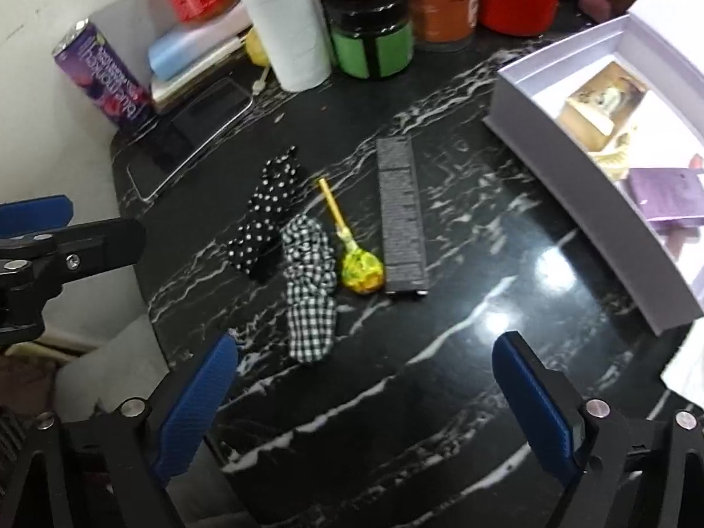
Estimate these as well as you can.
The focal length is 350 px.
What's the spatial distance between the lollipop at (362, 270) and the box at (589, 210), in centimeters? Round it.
16 centimeters
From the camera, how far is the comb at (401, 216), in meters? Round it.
The camera is 0.23 meters from the comb at (401, 216).
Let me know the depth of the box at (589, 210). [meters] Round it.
Looks like 0.21 meters.
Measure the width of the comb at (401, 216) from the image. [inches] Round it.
Approximately 1 inch.
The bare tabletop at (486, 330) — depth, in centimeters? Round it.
21 centimeters, roughly.
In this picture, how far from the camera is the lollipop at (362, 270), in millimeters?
Roughly 211 millimeters from the viewpoint.
